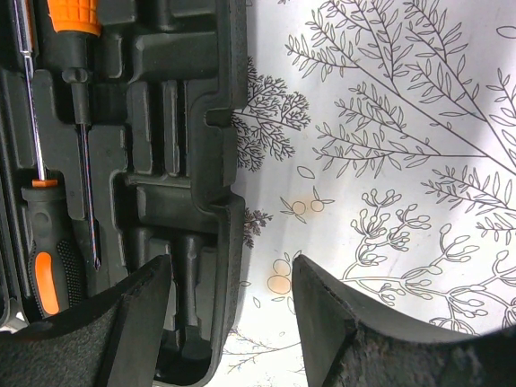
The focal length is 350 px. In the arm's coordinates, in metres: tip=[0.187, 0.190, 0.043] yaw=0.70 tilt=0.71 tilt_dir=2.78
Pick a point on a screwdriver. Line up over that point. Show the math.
Screwdriver: pixel (54, 265)
Going straight down, the gripper lands at: (243, 252)
Error right in the image ≈ -0.114 m
Error up in the image ≈ -0.023 m
Image right, in the arm's axes = (cos(yaw), sin(yaw)) = (cos(0.70), sin(0.70)) = (0.765, 0.644)
Image up, in the arm's axes = (-sin(yaw), cos(yaw)) = (-0.644, 0.765)
Move = error right × image right + error up × image up = -0.114 × (0.765, 0.644) + (-0.023) × (-0.644, 0.765) = (-0.072, -0.091) m
Goal = tip + move = (0.187, 0.190) + (-0.072, -0.091) = (0.115, 0.099) m
Length of the move = √((-0.072)² + (-0.091)²) = 0.116 m
Lined up before the move (within 0.02 m)? 0.116 ≥ 0.02, so no
